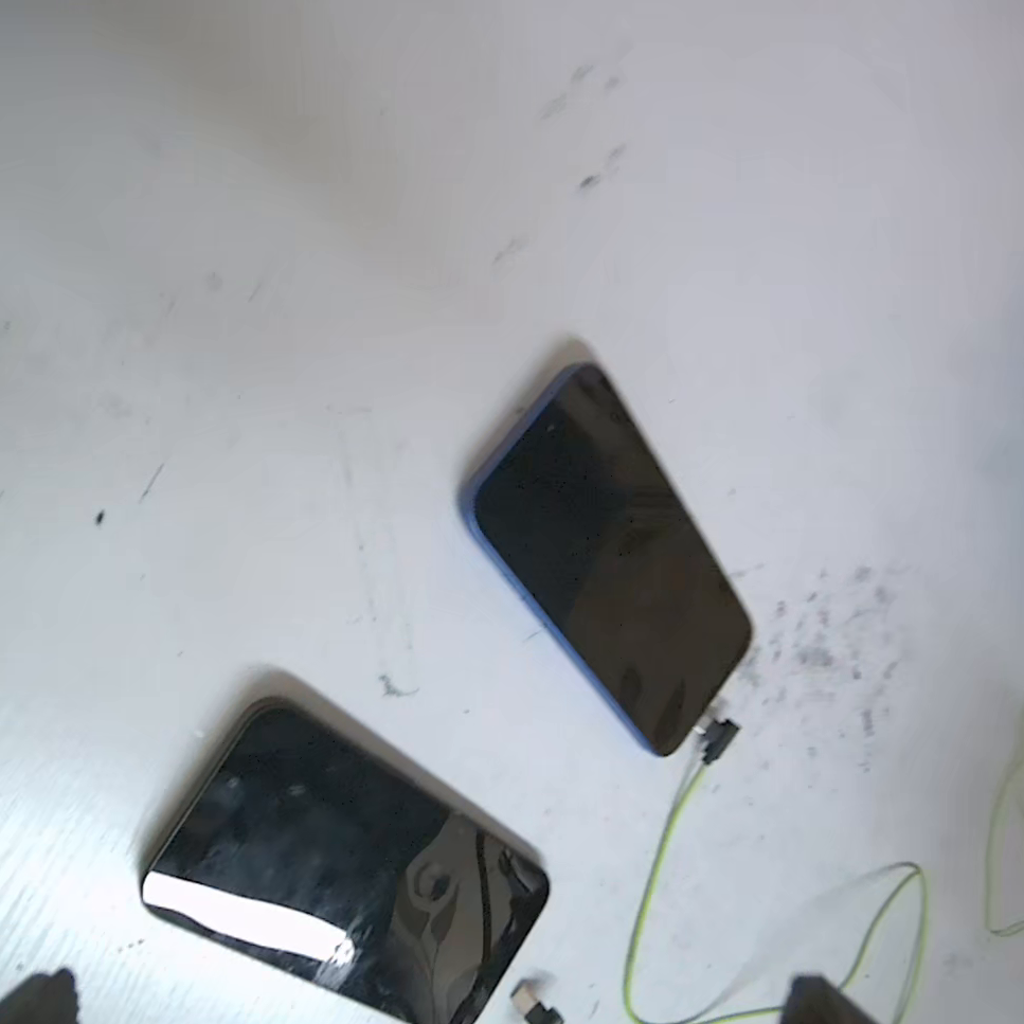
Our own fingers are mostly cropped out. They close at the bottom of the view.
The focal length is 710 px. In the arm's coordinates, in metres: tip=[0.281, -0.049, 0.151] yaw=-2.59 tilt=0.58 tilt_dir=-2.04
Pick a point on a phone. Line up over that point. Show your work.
Phone: pixel (575, 512)
Going straight down, the gripper lands at: (205, 715)
Offset right in the image: about 0.130 m
Offset up in the image: about 0.054 m
Image right, in the arm's axes = (cos(yaw), sin(yaw)) = (cos(-2.59), sin(-2.59)) = (-0.852, -0.524)
Image up, in the arm's axes = (-sin(yaw), cos(yaw)) = (0.524, -0.852)
Move = offset right * image right + offset up * image up = 0.130 * (-0.852, -0.524) + 0.054 * (0.524, -0.852) = (-0.082, -0.114) m
Goal = tip + move = (0.281, -0.049) + (-0.082, -0.114) = (0.199, -0.163) m
Distance to move = sqrt((-0.082)^2 + (-0.114)^2) = 0.140 m
Lined up before the move (within 0.02 m)? 0.140 >= 0.02, so no
